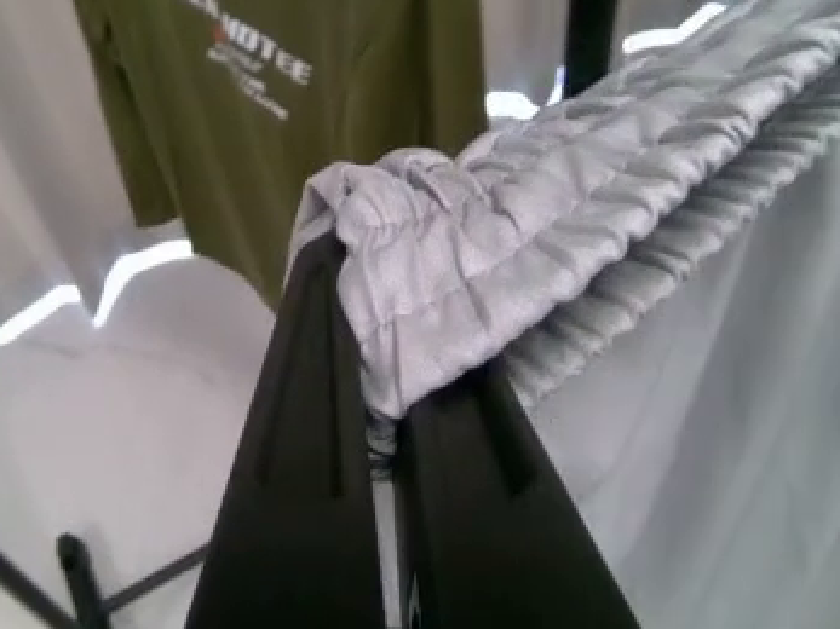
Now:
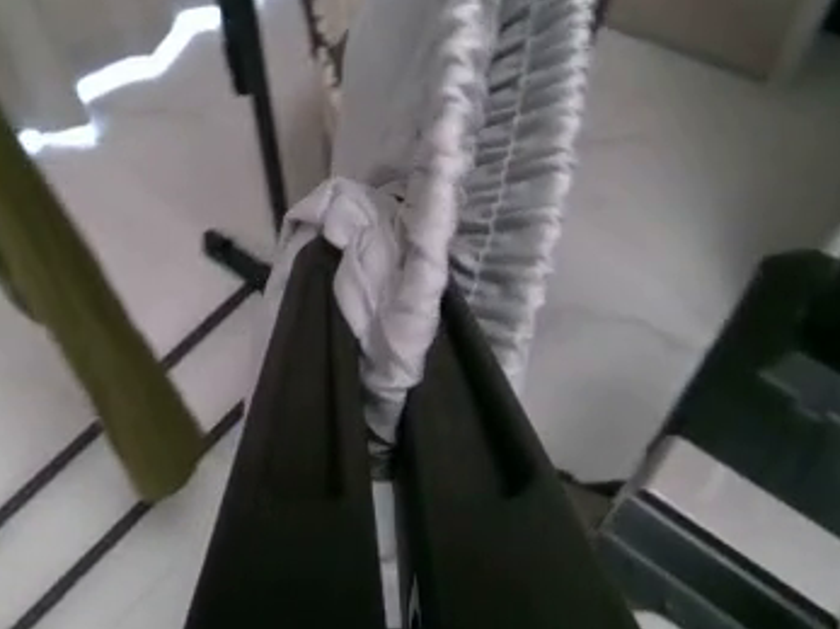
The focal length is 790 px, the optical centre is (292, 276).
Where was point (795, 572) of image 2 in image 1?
out of view
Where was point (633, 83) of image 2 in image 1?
out of view
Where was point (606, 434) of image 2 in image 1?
out of view
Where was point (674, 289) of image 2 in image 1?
out of view
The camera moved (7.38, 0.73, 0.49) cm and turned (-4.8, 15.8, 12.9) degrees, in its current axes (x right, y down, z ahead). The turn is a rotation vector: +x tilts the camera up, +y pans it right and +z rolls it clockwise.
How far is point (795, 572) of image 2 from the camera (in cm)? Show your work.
Match in image 1: out of view, so can't triangulate
Estimated depth ≈ 49.6 cm
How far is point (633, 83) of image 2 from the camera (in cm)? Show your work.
Match in image 1: out of view, so can't triangulate
Estimated depth ≈ 146.3 cm
